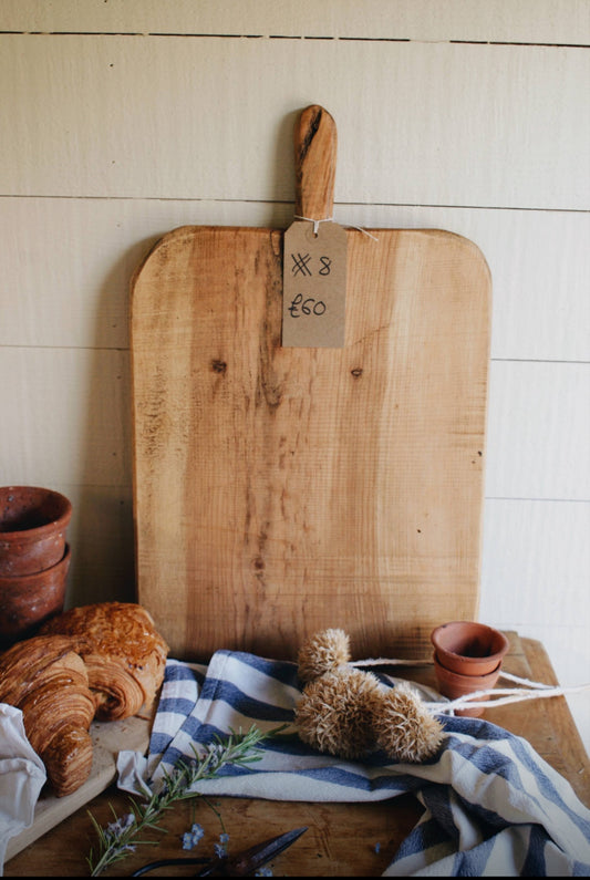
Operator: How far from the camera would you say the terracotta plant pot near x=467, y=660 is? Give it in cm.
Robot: 88.1 cm
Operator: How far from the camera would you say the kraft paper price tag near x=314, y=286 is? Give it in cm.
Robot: 91.5 cm
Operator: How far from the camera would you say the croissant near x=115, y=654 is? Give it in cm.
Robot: 88.1 cm
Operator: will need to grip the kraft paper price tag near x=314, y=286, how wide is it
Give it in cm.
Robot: 5.5 cm
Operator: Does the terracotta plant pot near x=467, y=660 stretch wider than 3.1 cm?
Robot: yes
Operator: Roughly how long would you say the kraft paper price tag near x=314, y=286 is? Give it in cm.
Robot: 10.9 cm
